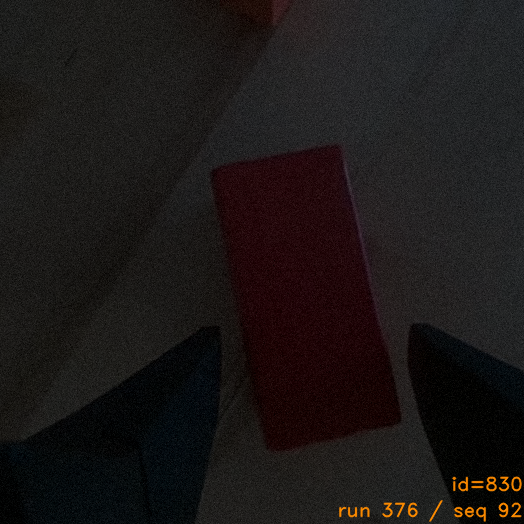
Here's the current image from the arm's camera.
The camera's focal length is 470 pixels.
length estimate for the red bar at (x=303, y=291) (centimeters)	6.0
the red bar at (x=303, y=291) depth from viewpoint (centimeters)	9.8
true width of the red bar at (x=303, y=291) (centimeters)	2.8
